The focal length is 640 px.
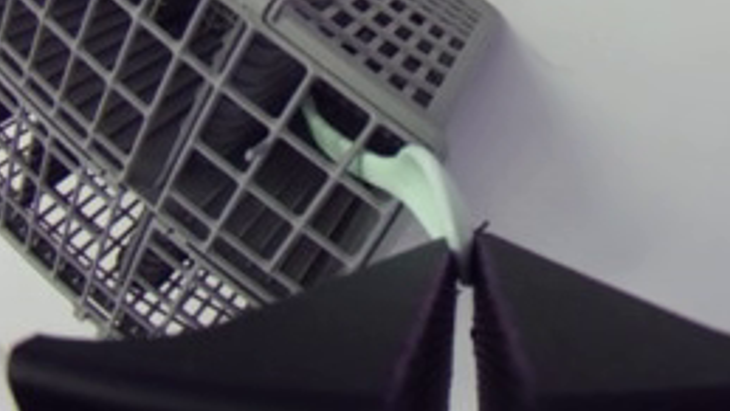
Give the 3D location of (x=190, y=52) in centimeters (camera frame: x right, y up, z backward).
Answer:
(-4.3, 3.5, -14.6)

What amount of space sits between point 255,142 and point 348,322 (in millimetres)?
96

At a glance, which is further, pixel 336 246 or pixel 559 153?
pixel 559 153

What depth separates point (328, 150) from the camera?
0.147 meters

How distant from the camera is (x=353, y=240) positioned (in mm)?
157

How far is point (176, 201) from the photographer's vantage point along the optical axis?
17.1 cm

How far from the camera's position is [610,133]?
9.58 inches

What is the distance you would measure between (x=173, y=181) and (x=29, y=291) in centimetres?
37.7

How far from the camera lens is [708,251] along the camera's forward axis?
25.6 cm

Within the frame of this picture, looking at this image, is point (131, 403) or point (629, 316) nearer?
point (131, 403)

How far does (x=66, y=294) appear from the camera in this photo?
22.0cm

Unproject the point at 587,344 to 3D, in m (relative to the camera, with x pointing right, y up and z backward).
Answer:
(0.020, -0.014, -0.056)

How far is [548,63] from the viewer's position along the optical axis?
0.777 feet

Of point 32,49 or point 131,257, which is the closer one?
point 32,49

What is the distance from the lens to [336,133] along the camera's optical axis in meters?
0.144

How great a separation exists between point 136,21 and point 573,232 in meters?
0.203

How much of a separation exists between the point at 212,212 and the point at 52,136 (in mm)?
59

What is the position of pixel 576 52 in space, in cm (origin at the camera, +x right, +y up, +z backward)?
(8.1, 5.8, -23.1)

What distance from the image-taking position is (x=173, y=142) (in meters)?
0.167

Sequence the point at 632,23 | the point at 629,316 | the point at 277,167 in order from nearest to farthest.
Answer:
the point at 629,316, the point at 277,167, the point at 632,23

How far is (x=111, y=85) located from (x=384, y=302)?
0.114m

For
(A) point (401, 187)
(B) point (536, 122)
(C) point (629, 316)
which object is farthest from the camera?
(B) point (536, 122)
